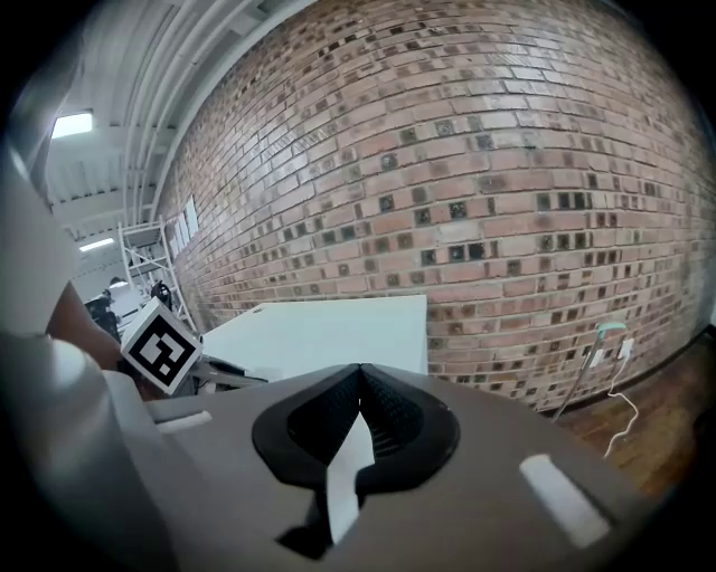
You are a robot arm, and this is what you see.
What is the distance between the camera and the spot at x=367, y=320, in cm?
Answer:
About 43.3 centimeters from the camera.
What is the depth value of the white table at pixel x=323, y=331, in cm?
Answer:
It's roughly 42.7 centimeters from the lens.
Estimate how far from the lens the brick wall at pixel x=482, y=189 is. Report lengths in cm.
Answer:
The brick wall at pixel x=482, y=189 sits about 35.8 centimeters away.
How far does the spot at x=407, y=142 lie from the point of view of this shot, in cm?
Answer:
38.9 centimeters from the camera.
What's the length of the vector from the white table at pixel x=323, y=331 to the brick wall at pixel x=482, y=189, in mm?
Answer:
It comes to 572 millimeters.
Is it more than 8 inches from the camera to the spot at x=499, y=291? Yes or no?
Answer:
yes
